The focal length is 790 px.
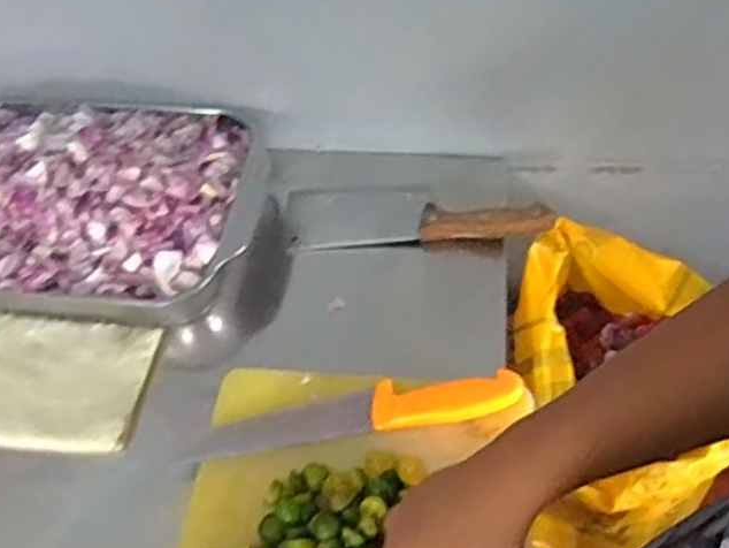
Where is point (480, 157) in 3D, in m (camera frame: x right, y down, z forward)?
(0.146, -0.147, 0.972)

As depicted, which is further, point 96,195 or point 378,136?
point 378,136

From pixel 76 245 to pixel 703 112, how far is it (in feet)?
2.140

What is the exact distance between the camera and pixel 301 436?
745 millimetres

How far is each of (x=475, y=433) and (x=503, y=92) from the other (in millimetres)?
374

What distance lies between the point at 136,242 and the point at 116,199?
1.98 inches

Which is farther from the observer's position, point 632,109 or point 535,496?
point 632,109

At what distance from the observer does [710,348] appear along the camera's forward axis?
41.6 cm

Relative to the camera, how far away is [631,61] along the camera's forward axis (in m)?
0.736

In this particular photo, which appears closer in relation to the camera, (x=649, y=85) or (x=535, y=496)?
(x=535, y=496)

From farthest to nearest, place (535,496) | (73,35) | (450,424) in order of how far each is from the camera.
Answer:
(73,35) → (450,424) → (535,496)

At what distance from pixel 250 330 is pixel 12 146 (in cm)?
32.1

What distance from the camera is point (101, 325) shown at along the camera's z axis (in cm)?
85.7

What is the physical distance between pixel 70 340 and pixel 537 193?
586mm

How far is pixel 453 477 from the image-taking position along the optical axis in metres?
0.481

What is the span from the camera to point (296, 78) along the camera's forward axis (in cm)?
90.9

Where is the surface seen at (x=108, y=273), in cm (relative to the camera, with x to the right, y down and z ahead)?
(-25.5, -0.2, 80.7)

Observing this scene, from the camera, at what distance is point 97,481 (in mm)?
758

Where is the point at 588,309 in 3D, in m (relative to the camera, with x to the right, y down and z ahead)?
(0.279, 0.042, 0.968)

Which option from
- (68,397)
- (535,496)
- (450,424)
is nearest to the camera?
(535,496)

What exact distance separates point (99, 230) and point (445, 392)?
383 millimetres

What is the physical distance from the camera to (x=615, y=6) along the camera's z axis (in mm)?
674

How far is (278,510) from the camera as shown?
700mm
